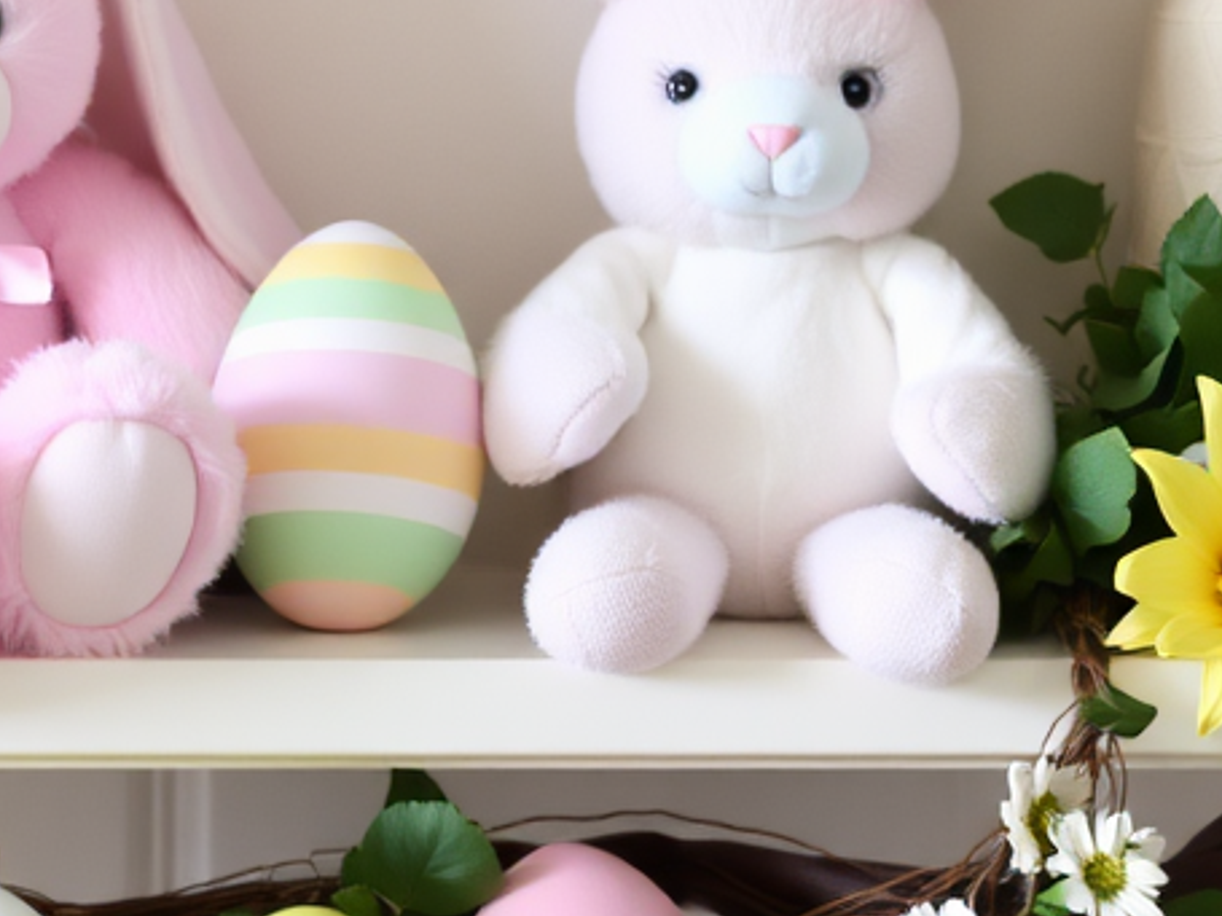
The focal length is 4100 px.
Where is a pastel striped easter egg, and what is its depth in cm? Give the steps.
Location: (353, 428)
Opposite edges: (353, 224), (353, 624)
Apparent size = 624 - 224 = 400 px
Actual size ≈ 11.0 cm
Distance = focal length × actual size / apparent size = 4100 × 11.0 / 400 = 112.8 cm
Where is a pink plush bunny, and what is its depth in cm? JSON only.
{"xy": [761, 181], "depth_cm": 115.4}
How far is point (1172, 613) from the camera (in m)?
1.075
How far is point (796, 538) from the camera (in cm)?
116.1
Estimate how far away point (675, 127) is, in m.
1.176
